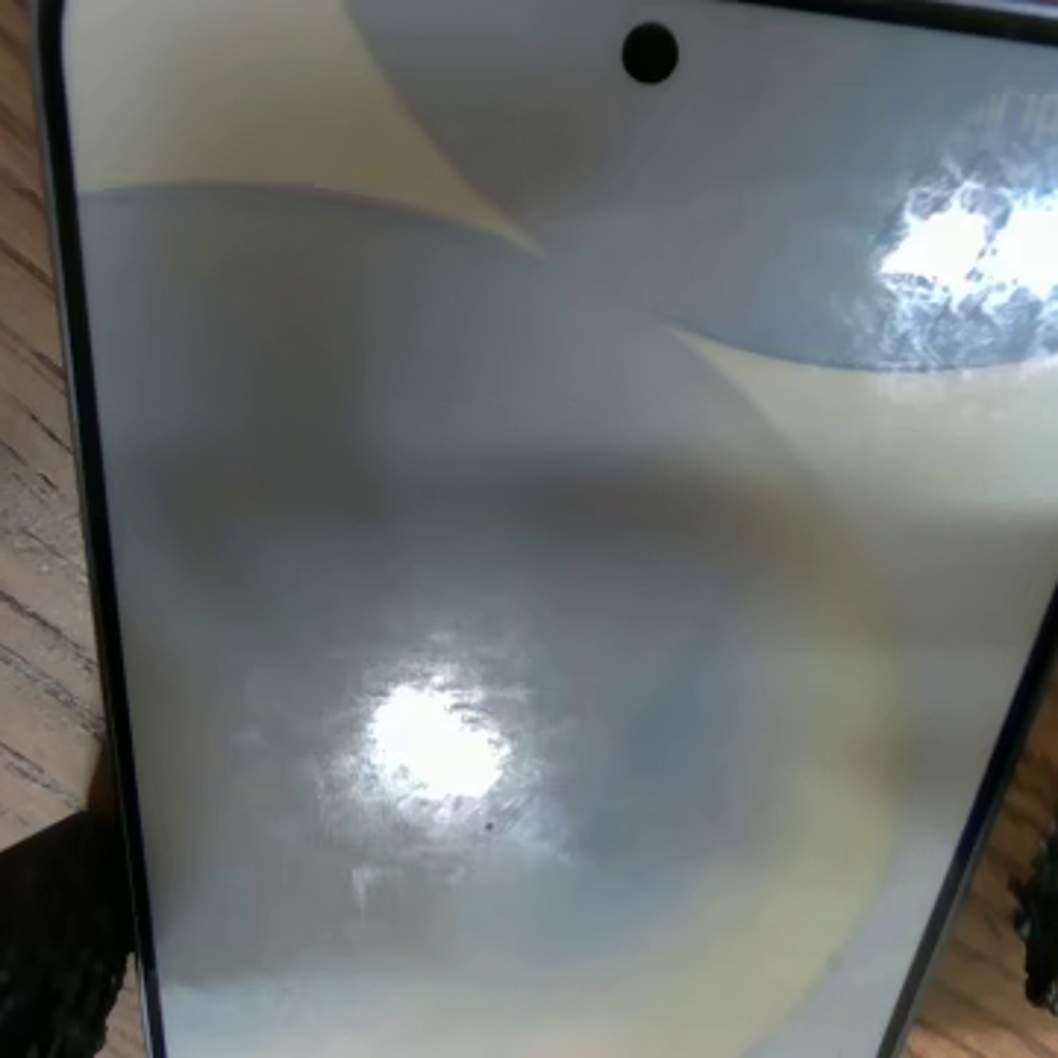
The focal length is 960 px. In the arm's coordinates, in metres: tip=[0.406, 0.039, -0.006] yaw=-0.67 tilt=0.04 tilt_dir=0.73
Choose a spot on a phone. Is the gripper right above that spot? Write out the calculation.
Phone: pixel (627, 318)
Where the gripper would land: (589, 868)
Error right in the image ~ 0.003 m
Error up in the image ~ 0.054 m
Image right, in the arm's axes = (cos(yaw), sin(yaw)) = (cos(-0.67), sin(-0.67)) = (0.784, -0.621)
Image up, in the arm's axes = (-sin(yaw), cos(yaw)) = (0.621, 0.784)
Move = error right * image right + error up * image up = 0.003 * (0.784, -0.621) + 0.054 * (0.621, 0.784) = (0.036, 0.040) m
Goal = tip + move = (0.406, 0.039) + (0.036, 0.040) = (0.442, 0.079) m
Distance to move = sqrt(0.036**2 + 0.040**2) = 0.054 m
Lined up (within 0.02 m)? 0.054 >= 0.02, so no
